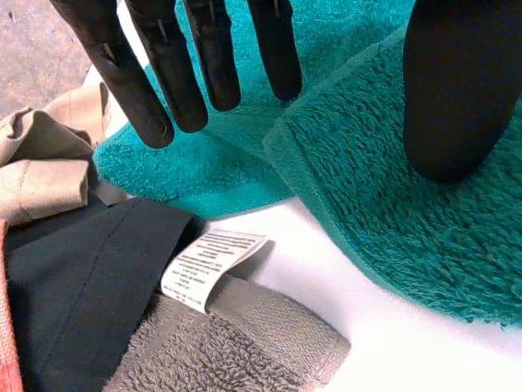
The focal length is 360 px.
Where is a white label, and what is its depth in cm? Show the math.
Position in the image: (188, 280)
Edges: (178, 299), (235, 232)
Apparent size = √((235 − 178)² + (299 − 232)²) = 88 px
True size ≈ 3.9 cm
Distance = focal length × true size / apparent size = 360 × 3.9 / 88 = 16.0 cm
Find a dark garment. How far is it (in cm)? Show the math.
Position in the image: (84, 280)
Edges: (18, 247), (139, 320)
Apparent size = √((139 − 18)² + (320 − 247)²) = 141 px
True size ≈ 6.8 cm
Distance = focal length × true size / apparent size = 360 × 6.8 / 141 = 17.4 cm
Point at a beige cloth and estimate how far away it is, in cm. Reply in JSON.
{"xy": [30, 165], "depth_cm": 21.9}
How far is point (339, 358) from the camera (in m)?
0.123
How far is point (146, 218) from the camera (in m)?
0.187
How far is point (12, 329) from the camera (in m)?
0.160
